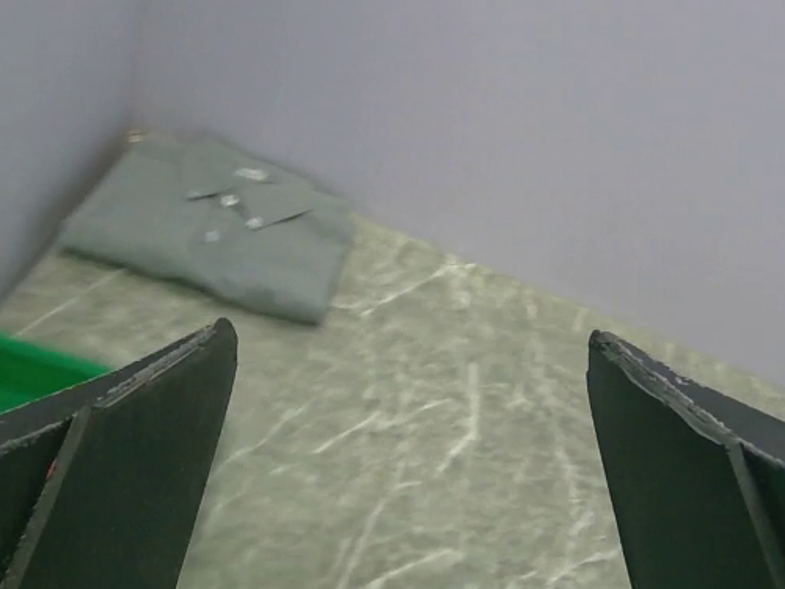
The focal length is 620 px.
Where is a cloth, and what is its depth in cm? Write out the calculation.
Location: (204, 215)
Edge pixels: (102, 180), (344, 259)
Size in the image = √((344 − 102)² + (259 − 180)²) = 255 px
Real size ≈ 27.3 cm
Distance = focal length × real size ÷ size in the image = 620 × 27.3 ÷ 255 = 66.4 cm
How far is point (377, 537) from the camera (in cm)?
55.5
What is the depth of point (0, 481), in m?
0.070
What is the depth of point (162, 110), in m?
0.750
